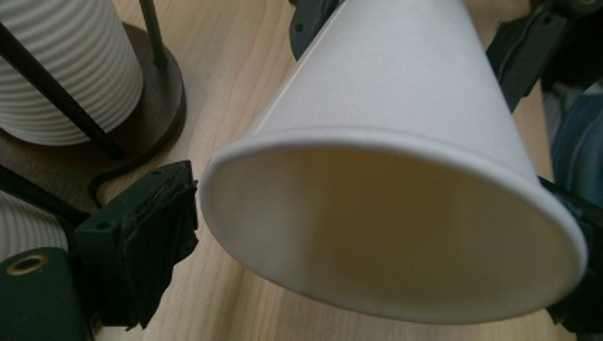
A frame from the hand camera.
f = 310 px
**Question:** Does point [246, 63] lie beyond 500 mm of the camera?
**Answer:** nope

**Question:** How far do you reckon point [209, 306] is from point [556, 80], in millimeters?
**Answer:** Around 401 mm.

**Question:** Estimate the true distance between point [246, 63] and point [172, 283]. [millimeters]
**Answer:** Just about 147 mm.

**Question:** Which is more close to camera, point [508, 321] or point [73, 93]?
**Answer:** Point [73, 93] is closer.

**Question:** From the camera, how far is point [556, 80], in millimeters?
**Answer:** It's roughly 330 mm from the lens.

